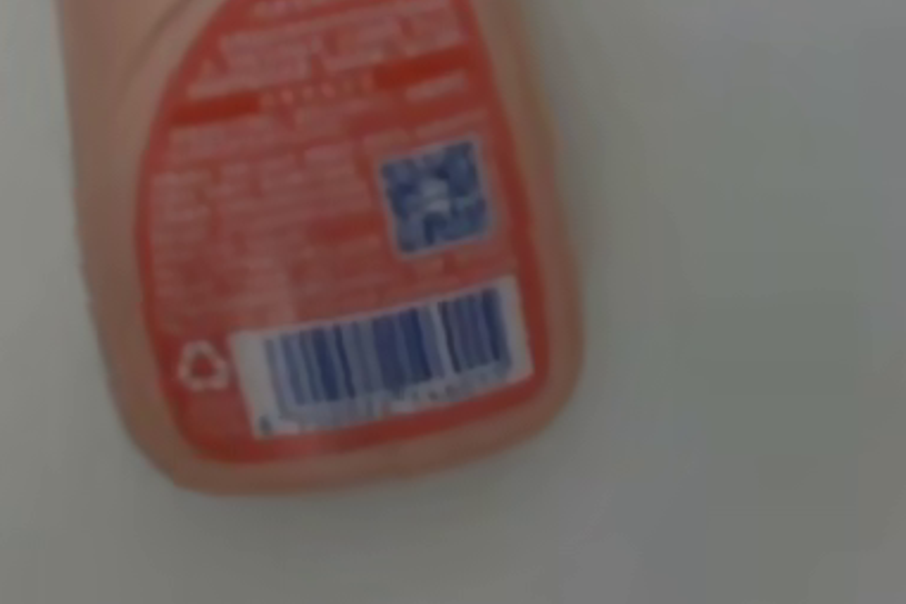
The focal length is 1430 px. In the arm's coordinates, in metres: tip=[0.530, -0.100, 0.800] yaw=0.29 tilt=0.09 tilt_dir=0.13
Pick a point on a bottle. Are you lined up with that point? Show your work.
Bottle: pixel (296, 89)
Going straight down, the gripper lands at: (409, 276)
Offset right in the image: about -0.012 m
Offset up in the image: about 0.020 m
Image right, in the arm's axes = (cos(yaw), sin(yaw)) = (cos(0.29), sin(0.29)) = (0.958, 0.286)
Image up, in the arm's axes = (-sin(yaw), cos(yaw)) = (-0.286, 0.958)
Move = offset right * image right + offset up * image up = -0.012 * (0.958, 0.286) + 0.020 * (-0.286, 0.958) = (-0.017, 0.016) m
Goal = tip + move = (0.530, -0.100) + (-0.017, 0.016) = (0.513, -0.084) m
Distance to move = sqrt((-0.017)^2 + 0.016^2) = 0.023 m
Lined up (within 0.02 m)? 0.023 >= 0.02, so no
